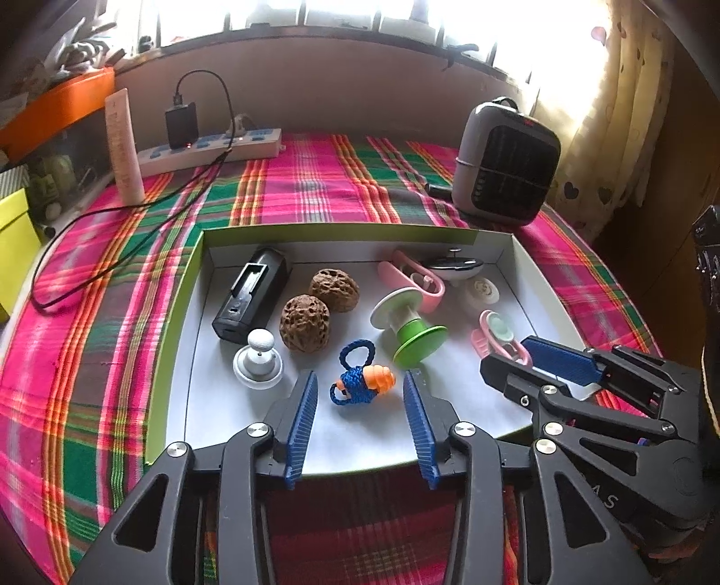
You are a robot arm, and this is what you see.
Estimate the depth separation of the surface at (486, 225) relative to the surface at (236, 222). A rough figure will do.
56mm

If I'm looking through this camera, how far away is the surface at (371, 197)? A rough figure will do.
273mm

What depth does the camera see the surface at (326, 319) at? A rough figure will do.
146mm

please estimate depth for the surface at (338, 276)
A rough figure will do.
161mm

